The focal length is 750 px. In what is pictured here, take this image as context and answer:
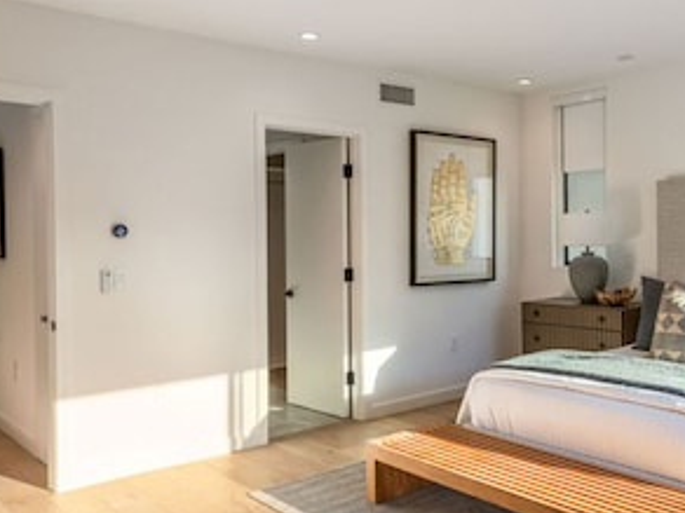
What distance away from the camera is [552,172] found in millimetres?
5975

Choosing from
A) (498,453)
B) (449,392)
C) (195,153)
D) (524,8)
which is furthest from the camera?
(449,392)

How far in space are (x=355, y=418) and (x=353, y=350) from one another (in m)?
0.49

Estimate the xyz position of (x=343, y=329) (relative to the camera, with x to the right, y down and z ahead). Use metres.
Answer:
(0.03, 0.53, 5.42)

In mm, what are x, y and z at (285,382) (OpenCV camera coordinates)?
(-480, 1137, 6809)

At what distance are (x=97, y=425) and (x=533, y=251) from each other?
359 cm

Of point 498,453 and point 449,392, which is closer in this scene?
point 498,453

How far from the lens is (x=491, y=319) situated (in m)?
6.10

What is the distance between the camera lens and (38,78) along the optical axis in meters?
4.19

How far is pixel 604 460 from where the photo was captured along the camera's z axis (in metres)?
3.06

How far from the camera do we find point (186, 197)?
15.2ft

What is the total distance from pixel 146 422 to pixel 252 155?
5.64 ft

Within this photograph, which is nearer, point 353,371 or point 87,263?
point 87,263

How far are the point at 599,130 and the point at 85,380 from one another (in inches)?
156

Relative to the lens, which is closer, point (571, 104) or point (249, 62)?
point (249, 62)

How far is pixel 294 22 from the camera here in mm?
4314

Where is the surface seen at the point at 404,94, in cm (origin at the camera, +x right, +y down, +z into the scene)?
(48, -119, 555)

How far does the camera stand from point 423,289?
5682 millimetres

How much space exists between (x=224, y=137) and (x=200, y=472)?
199 cm

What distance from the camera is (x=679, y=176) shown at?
16.3ft

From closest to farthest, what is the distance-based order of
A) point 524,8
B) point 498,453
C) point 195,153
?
point 498,453 < point 524,8 < point 195,153

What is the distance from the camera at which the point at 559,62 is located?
16.5 feet

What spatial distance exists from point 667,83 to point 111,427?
13.9 feet
